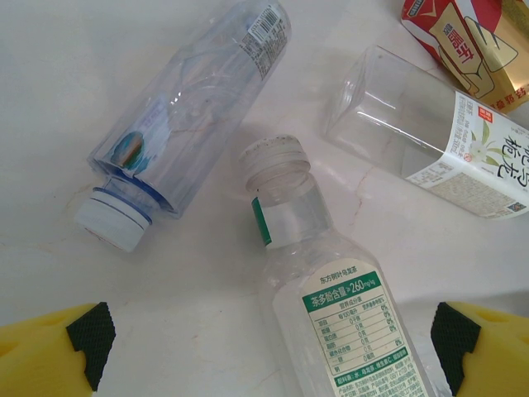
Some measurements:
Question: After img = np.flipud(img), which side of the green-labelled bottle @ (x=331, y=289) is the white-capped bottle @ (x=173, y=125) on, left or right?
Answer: left

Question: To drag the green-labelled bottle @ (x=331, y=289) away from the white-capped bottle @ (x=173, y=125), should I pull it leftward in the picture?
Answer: no

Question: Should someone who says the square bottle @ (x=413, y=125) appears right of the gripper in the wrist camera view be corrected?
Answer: no

